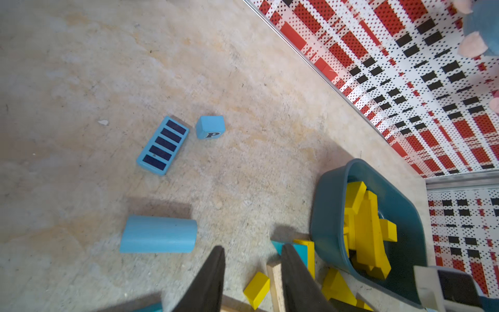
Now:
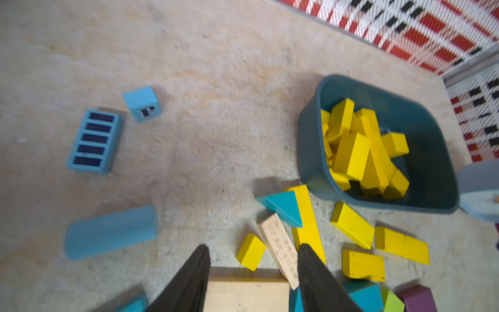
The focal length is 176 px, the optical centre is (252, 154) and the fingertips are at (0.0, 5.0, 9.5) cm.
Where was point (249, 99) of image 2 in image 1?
[285, 149]
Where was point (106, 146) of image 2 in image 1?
[173, 154]
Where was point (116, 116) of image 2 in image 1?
[187, 130]
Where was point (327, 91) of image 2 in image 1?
[349, 168]
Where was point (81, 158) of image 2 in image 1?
[150, 158]
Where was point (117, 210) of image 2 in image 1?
[164, 215]
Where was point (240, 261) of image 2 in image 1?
[246, 296]
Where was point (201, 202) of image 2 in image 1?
[228, 229]
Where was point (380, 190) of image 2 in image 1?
[369, 267]
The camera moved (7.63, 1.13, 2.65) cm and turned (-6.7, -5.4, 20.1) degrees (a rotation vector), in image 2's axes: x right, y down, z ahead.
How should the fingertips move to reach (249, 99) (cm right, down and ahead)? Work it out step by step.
Match in image 1: (285, 149)
Lens distortion: small
With the camera's turn undone = (285, 149) rotated by (6.7, 5.4, -20.1) degrees = (295, 114)
Disparity in x = 295 - 249 = 46 px
Pixels from centre = 295 - 252 = 43 px
Depth = (focal length * move right - pixels from centre * move ahead) / disparity = (176 * 7.63 - 43 * 2.65) / 46 = (1342.88 - 113.95) / 46 = 1228.93 / 46 = 26.7 cm
Right of the camera ~ -0.5 cm
Down from the camera ~ -7.7 cm
From the fingertips = (right, down, depth) - fingertips = (-0.5, -7.7, 26.7) - (0.0, 5.0, 9.5) = (-0.5, -12.7, 17.2) cm
Between the fingers? no
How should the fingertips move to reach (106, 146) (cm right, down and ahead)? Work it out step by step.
Match in image 1: (173, 154)
Lens distortion: small
With the camera's turn undone = (173, 154) rotated by (6.7, 5.4, -20.1) degrees = (193, 158)
Disparity in x = 193 - 106 = 87 px
Pixels from centre = 193 - 252 = -59 px
Depth = (focal length * move right - pixels from centre * move ahead) / disparity = (176 * 7.63 - (-59) * 2.65) / 87 = (1342.88 - (-156.35)) / 87 = 1499.23 / 87 = 17.2 cm
Right of the camera = (x - centre x) * depth / focal length = (106 - 252) * 17.2 / 176 = -14.3 cm
Down from the camera = (y - centre y) * depth / focal length = (146 - 154) * 17.2 / 176 = -0.8 cm
From the fingertips = (right, down, depth) - fingertips = (-14.3, -0.8, 17.2) - (0.0, 5.0, 9.5) = (-14.3, -5.8, 7.7) cm
Between the fingers? no
